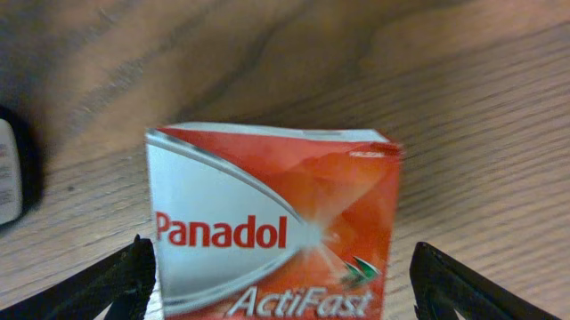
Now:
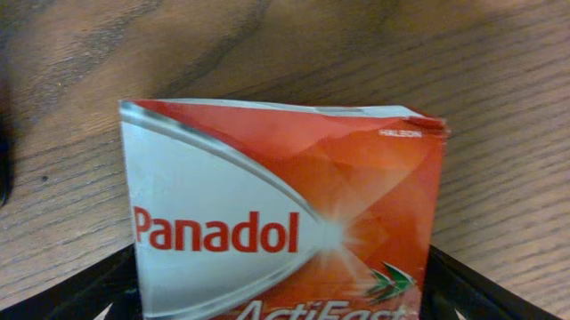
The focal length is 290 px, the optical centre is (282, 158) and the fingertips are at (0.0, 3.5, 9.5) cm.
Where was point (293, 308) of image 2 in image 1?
[282, 293]
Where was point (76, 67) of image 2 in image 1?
[102, 95]
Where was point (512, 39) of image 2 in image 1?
[463, 76]
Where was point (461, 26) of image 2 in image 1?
[421, 65]
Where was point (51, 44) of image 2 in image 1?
[82, 77]
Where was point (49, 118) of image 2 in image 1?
[77, 137]
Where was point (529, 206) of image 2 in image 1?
[482, 214]
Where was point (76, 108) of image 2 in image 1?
[101, 129]
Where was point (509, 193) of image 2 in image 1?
[466, 202]
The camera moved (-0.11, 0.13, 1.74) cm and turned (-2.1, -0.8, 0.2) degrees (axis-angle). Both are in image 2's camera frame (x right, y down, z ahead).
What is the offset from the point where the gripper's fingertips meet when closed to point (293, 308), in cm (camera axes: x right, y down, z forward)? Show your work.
Match in image 1: (282, 293)
Lens distortion: small
With the camera's turn undone = (282, 293) rotated by (2.1, 0.8, -0.2) degrees = (286, 280)
Shift in y = 280 - 308 = -28 px
Pixels from centre = 280 - 158 = 122 px
Depth = (focal length * move down - pixels from centre * move ahead) / shift = (290 * 0.13 - 122 * 1.74) / (-28) = (37.7 - 212.28) / (-28) = -174.58 / (-28) = 6.2 cm
Right of the camera = (x - centre x) * depth / focal length = (293 - 282) * 6.2 / 290 = 0.2 cm
Down from the camera = (y - centre y) * depth / focal length = (308 - 158) * 6.2 / 290 = 3.2 cm
From the fingertips = (right, down, depth) - fingertips = (0.2, 3.2, 6.2) - (0.0, 3.5, 9.5) = (0.2, -0.3, -3.3) cm
Between the fingers? maybe
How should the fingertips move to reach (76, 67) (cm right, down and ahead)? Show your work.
Match in image 1: (102, 95)
Lens distortion: small
With the camera's turn undone = (102, 95) rotated by (2.1, 0.8, -0.2) degrees = (106, 85)
Shift in x = 106 - 76 = 30 px
Pixels from centre = 106 - 282 = -176 px
Depth = (focal length * move right - pixels from centre * move ahead) / shift = (290 * (-0.11) - (-176) * 1.74) / 30 = (-31.9 - (-306.24)) / 30 = 274.34 / 30 = 9.1 cm
Right of the camera = (x - centre x) * depth / focal length = (76 - 282) * 9.1 / 290 = -6.5 cm
Down from the camera = (y - centre y) * depth / focal length = (67 - 158) * 9.1 / 290 = -2.9 cm
From the fingertips = (right, down, depth) - fingertips = (-6.5, -2.9, 9.1) - (0.0, 3.5, 9.5) = (-6.5, -6.4, -0.4) cm
Between the fingers? no
